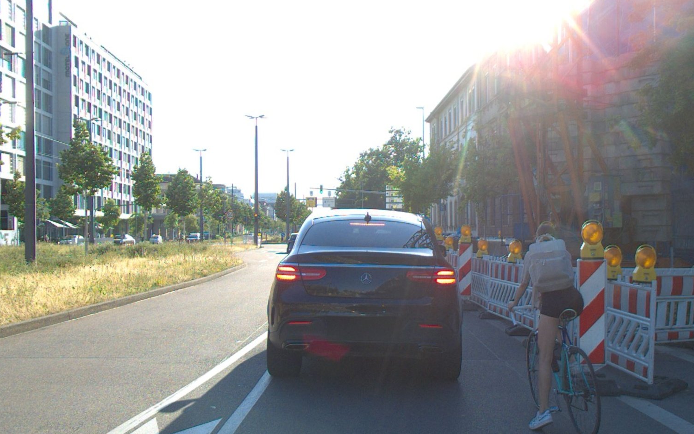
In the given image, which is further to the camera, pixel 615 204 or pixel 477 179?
pixel 477 179

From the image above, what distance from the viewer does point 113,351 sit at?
370 inches

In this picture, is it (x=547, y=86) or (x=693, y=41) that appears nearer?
(x=693, y=41)

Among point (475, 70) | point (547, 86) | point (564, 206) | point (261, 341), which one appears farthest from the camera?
point (475, 70)

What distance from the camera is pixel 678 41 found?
11.6 meters

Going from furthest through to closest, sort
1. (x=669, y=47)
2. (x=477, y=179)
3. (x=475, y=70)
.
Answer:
(x=475, y=70), (x=477, y=179), (x=669, y=47)

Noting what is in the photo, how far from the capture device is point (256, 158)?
74.0 meters

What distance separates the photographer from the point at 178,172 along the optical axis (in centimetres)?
5083

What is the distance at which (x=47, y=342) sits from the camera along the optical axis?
33.0 feet

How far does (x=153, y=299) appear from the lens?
53.1 feet

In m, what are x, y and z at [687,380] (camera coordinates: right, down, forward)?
(3.52, 1.61, 7.55)

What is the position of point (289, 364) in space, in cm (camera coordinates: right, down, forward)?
(-58, 143, 763)

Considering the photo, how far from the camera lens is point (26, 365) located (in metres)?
8.46

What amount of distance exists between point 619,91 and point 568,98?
8.54 feet

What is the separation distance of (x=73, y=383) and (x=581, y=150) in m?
12.8

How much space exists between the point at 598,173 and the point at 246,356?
10.9m

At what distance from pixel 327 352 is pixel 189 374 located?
149cm

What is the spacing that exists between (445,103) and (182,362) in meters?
57.0

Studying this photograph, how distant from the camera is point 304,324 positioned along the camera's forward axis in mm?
7014

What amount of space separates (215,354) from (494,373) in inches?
133

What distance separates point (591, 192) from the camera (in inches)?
584

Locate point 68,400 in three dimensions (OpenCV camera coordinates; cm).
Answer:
(-248, 156, 677)

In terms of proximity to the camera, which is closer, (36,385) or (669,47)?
(36,385)
